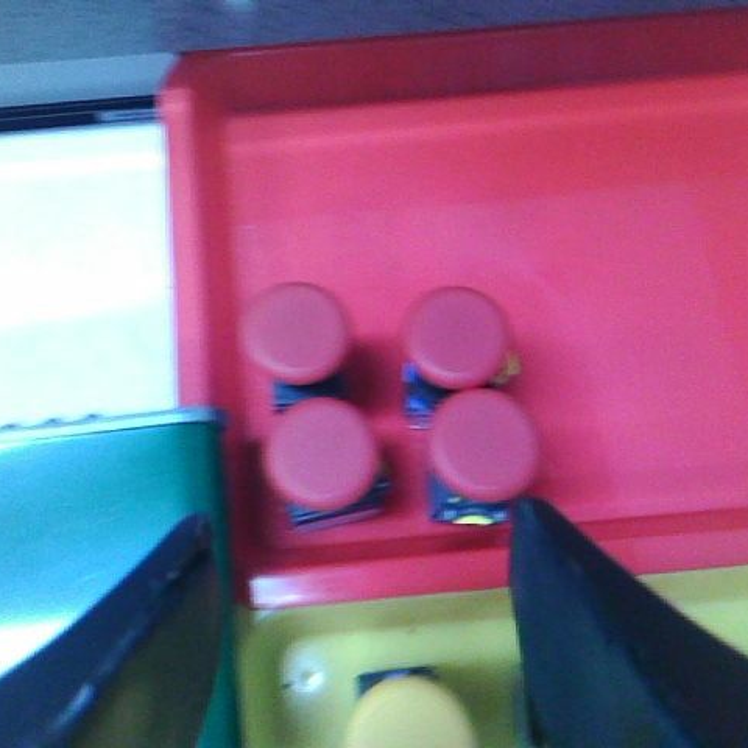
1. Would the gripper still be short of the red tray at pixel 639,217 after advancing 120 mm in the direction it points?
Yep.
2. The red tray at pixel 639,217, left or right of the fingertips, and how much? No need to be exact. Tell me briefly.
Maybe 131 mm right.
